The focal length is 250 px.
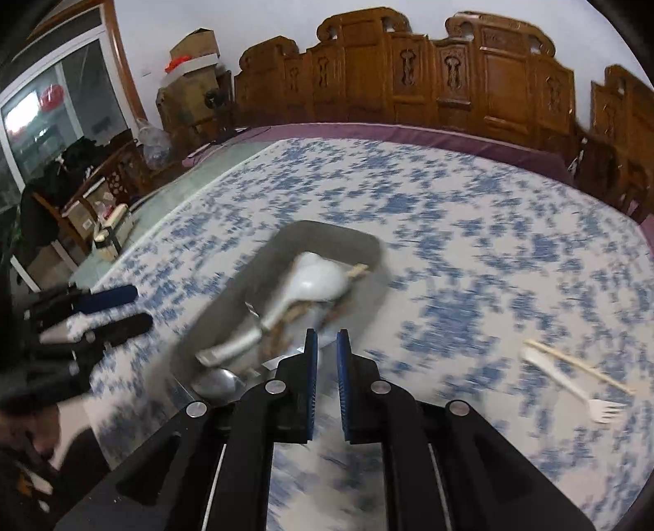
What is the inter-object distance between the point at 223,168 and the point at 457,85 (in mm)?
1035

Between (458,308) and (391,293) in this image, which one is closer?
(458,308)

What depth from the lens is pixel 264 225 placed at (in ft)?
1.266

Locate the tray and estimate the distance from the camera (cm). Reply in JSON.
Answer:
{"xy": [368, 245], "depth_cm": 24.9}

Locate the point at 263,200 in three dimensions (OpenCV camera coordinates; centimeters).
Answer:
(-11.6, -12.1, 44.8)

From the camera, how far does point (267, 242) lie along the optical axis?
26.4 cm

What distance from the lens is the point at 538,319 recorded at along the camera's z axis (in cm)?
19.3

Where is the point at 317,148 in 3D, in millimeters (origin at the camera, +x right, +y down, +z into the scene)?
(-24, -306, 612)

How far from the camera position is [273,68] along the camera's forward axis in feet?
4.127

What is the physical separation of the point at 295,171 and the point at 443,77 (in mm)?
933

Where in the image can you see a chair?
(100,183)

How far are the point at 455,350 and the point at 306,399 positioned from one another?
17.4 centimetres

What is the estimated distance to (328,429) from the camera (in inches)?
6.77

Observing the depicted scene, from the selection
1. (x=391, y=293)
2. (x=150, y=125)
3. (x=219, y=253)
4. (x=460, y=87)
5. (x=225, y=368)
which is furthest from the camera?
(x=150, y=125)

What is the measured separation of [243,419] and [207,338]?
7.26 inches

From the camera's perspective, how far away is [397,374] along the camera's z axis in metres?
0.195

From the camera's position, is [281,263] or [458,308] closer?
[458,308]

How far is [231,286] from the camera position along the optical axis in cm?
23.5

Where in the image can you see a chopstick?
(584,367)

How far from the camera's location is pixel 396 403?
0.226 feet

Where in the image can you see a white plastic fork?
[574,389]
